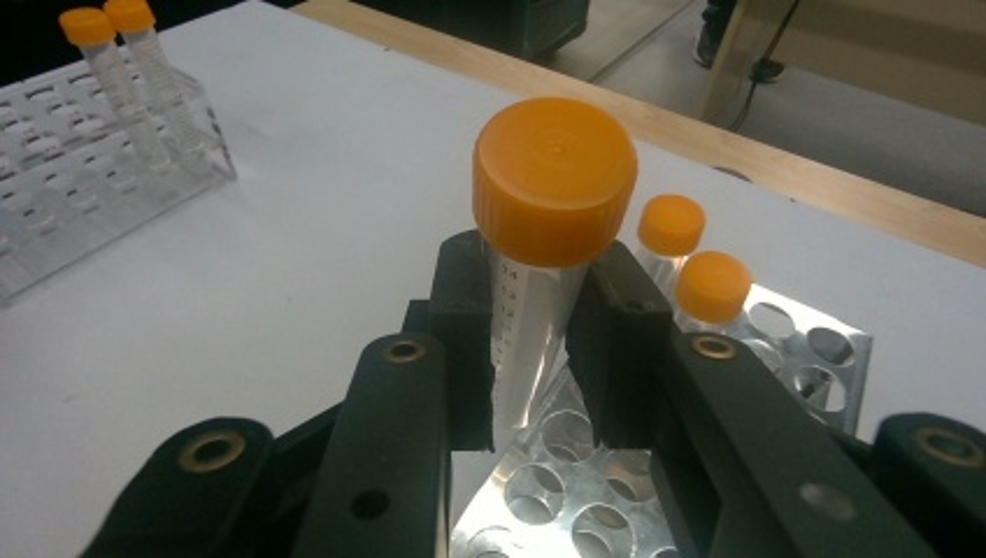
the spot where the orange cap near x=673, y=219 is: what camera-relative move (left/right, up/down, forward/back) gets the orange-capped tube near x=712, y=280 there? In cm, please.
1 left, 2 up, 2 forward

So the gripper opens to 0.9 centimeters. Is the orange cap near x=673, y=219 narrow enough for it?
no

